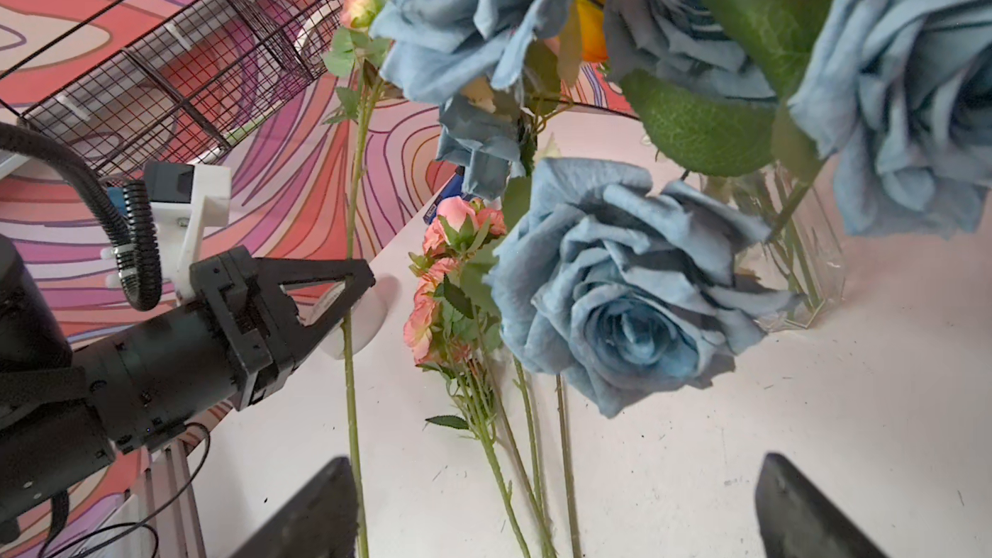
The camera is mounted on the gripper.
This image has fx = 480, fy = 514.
Relative to my fingertips, how far to the side is the stem @ (x=566, y=459)?
right by 0.003 m
Tell me whether the jaws would still fall short of the stem @ (x=566, y=459) once pushed 0.16 m along their axis. Yes or no?
yes
